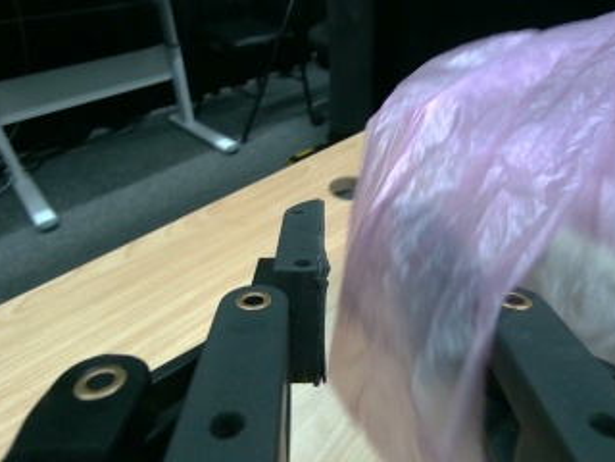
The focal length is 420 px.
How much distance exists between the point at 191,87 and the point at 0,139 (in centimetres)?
89.6

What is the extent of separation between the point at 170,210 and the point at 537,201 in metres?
1.570

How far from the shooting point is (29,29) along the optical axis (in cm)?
162.4

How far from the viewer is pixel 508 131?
96 millimetres

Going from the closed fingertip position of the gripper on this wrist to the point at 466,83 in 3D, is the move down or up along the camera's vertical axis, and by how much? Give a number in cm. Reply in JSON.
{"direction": "up", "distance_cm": 4.7}

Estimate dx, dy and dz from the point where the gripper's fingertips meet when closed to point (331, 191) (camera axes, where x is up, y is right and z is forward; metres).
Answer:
(0.051, 0.013, 0.352)

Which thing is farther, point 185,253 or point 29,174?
point 29,174

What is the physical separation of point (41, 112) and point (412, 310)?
1.918 metres

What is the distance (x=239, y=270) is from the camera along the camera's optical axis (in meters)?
0.368

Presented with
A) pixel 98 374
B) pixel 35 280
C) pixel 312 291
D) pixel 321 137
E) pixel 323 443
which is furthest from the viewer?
pixel 321 137

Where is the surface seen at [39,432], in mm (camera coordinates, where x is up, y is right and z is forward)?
(-24, -33, 52)

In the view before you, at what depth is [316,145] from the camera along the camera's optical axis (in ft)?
6.330

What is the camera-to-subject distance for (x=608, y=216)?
0.332 feet

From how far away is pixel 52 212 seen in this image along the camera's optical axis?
1.492 meters

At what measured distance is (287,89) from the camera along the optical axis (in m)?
2.474

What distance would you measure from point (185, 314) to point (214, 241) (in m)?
0.090

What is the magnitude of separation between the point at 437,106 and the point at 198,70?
88.84 inches

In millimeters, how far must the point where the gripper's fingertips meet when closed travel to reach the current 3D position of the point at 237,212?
335

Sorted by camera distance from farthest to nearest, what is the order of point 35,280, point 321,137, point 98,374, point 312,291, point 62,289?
1. point 321,137
2. point 35,280
3. point 62,289
4. point 312,291
5. point 98,374

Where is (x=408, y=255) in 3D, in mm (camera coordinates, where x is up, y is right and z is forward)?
(-5, 22, 89)

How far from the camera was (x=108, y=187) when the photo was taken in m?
1.672

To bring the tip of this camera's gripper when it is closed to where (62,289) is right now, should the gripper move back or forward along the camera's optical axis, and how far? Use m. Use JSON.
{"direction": "forward", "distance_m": 0.241}

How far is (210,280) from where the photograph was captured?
35.9cm

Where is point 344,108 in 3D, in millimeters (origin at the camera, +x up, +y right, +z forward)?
(477, 148, 1625)

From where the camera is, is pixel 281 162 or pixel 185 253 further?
pixel 281 162

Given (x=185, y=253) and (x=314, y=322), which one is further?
(x=185, y=253)

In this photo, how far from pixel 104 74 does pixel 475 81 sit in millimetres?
1986
